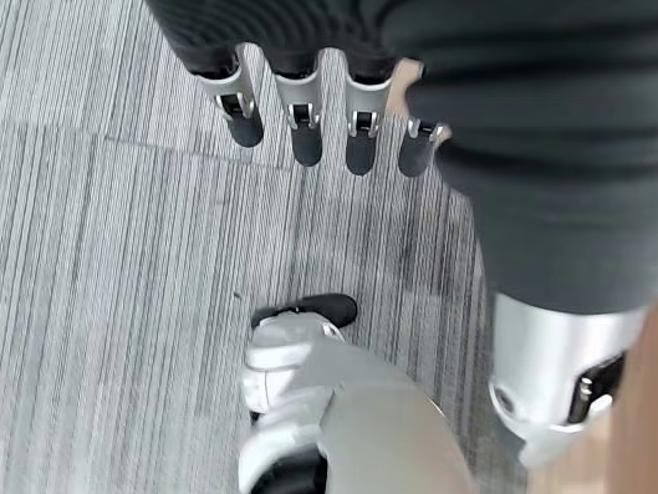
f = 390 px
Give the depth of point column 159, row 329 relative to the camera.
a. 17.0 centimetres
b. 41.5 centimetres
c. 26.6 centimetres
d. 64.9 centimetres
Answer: d
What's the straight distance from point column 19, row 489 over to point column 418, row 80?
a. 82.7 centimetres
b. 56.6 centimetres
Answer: a
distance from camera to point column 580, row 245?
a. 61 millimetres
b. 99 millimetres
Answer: a
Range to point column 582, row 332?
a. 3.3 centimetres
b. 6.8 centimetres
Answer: b
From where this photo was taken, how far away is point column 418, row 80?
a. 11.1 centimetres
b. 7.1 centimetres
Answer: b
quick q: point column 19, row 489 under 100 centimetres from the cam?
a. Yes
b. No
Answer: a
